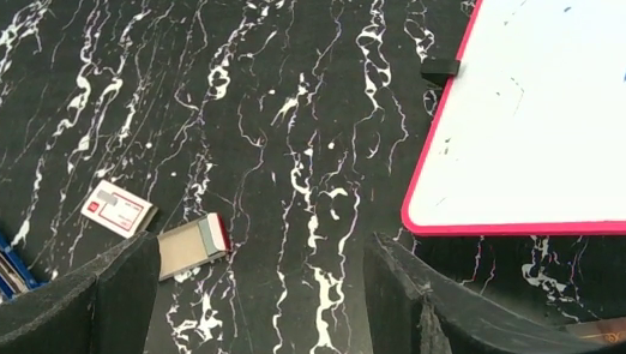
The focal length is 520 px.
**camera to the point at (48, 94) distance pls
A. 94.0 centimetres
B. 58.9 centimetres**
B

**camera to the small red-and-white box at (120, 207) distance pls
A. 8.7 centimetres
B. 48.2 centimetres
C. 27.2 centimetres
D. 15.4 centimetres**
B

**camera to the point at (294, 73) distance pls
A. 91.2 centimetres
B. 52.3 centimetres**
B

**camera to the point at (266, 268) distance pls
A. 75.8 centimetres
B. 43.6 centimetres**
B

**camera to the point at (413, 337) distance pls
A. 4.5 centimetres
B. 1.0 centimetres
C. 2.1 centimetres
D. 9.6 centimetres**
D

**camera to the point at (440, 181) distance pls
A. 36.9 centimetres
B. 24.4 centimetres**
A

